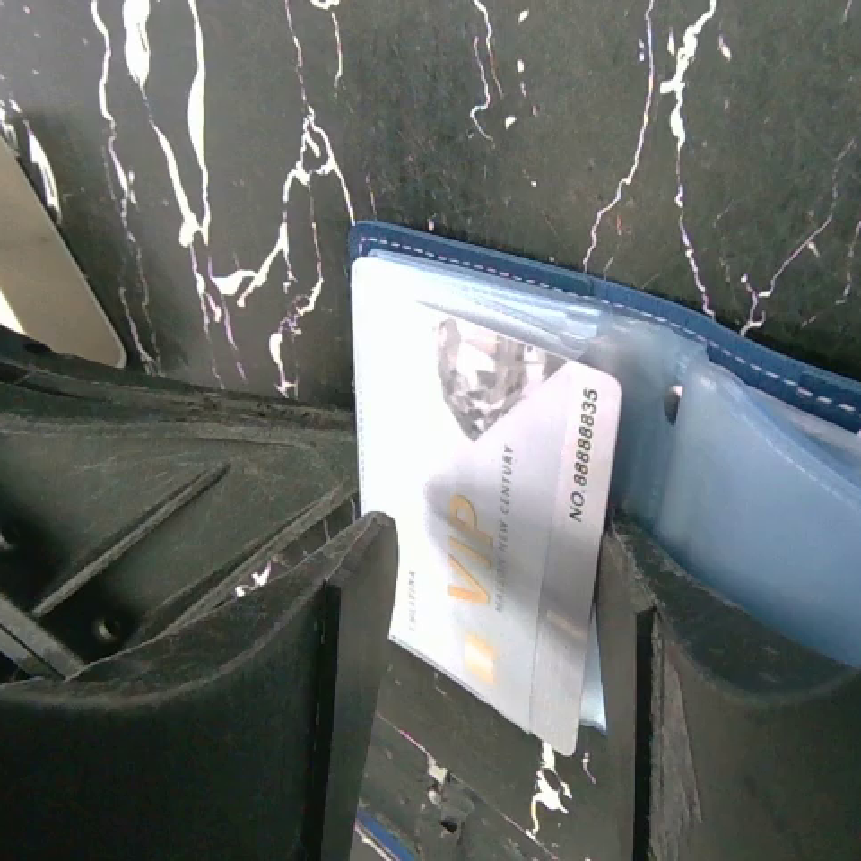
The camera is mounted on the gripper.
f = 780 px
1. How far is the credit card at (x=504, y=521) from me, looking through this camera? Measure in meters. A rough figure will do.
0.15
